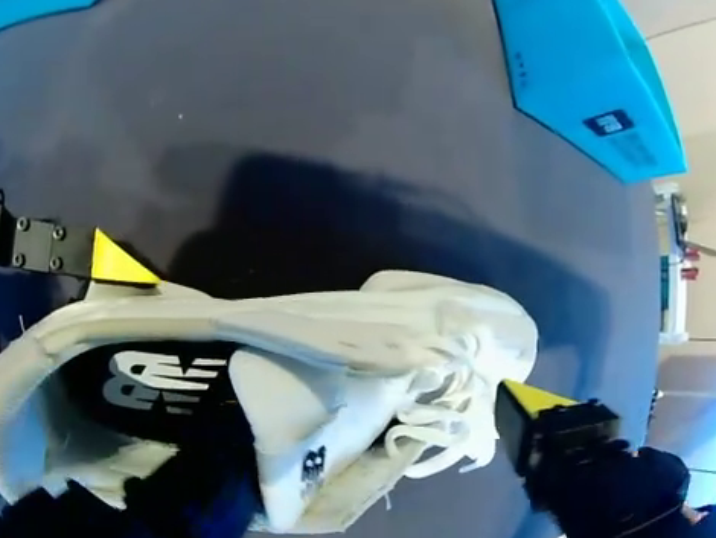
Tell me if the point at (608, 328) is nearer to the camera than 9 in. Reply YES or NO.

NO.

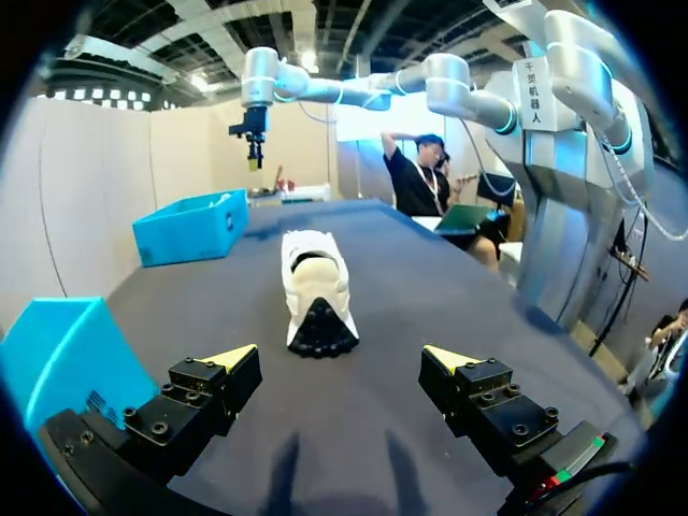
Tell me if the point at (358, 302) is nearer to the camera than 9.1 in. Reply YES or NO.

NO.

